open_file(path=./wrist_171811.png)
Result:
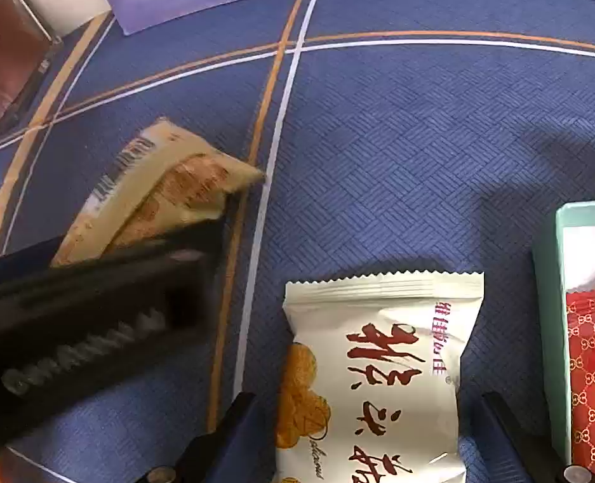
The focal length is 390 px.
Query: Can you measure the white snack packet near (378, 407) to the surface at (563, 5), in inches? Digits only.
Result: 9.5
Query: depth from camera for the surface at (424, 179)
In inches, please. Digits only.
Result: 5.6
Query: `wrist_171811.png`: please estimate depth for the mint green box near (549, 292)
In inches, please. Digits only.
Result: 3.7
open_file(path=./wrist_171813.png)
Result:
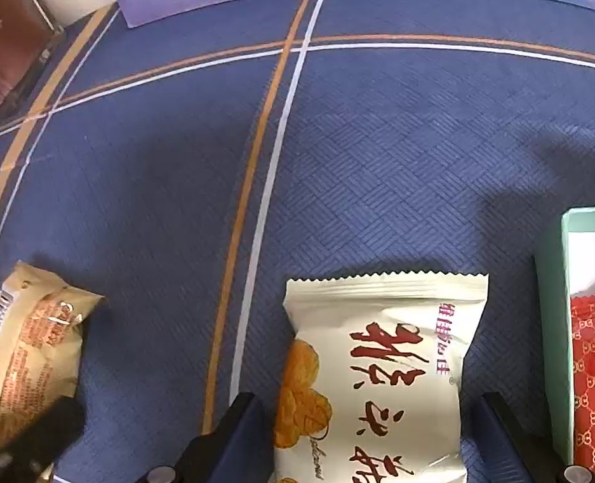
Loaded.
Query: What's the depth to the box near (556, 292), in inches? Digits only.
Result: 3.6
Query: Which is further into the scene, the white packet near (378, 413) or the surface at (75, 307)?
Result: surface at (75, 307)
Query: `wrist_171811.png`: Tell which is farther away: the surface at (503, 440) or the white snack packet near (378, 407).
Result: white snack packet near (378, 407)
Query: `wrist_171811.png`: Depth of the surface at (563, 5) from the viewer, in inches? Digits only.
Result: 6.4
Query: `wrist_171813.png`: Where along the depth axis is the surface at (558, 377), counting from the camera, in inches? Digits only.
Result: 3.3
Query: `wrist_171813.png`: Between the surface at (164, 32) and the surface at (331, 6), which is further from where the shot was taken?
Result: surface at (164, 32)
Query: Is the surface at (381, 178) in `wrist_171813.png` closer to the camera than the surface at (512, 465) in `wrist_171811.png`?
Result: nope
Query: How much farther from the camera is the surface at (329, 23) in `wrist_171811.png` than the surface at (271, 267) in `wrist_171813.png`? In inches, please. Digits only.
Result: 2.0
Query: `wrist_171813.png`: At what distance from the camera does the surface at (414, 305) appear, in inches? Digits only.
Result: 4.2
